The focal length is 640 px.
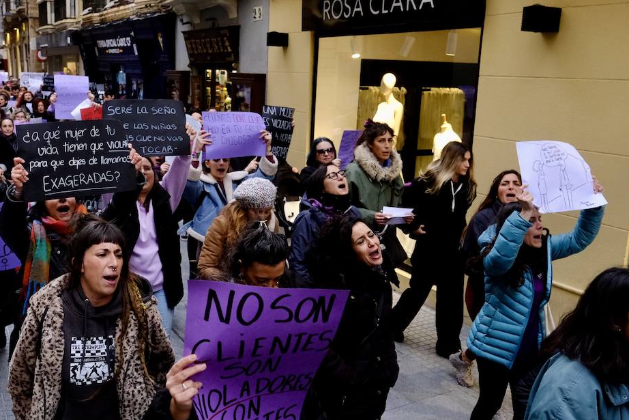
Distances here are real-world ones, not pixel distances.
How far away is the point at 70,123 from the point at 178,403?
8.43 feet

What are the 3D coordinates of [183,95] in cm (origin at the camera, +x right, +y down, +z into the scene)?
(-308, -268, 1482)

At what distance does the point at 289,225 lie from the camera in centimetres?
544

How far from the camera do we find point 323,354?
214 cm

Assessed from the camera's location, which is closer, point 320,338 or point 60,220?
point 320,338

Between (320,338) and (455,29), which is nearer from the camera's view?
(320,338)

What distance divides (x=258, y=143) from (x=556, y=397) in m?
4.00

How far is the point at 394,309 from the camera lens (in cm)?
603

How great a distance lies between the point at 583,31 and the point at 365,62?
389 cm

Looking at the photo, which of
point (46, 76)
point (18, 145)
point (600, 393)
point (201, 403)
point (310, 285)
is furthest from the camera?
point (46, 76)

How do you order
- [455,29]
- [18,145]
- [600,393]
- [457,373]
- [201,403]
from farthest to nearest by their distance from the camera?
1. [455,29]
2. [457,373]
3. [18,145]
4. [600,393]
5. [201,403]

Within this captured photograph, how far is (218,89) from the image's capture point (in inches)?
527

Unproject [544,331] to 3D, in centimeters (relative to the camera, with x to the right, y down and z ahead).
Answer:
(129, 69, 377)

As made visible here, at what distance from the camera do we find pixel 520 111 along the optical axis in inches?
249

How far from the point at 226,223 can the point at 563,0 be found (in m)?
3.86

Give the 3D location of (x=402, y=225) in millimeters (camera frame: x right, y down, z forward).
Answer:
(774, 134, 5808)

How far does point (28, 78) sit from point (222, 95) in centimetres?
483

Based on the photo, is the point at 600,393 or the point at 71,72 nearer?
the point at 600,393

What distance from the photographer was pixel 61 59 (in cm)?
3082

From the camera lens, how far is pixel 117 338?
253cm

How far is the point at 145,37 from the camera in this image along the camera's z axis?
54.1 feet

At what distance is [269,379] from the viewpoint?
2.07 meters

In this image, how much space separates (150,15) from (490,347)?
14535 mm
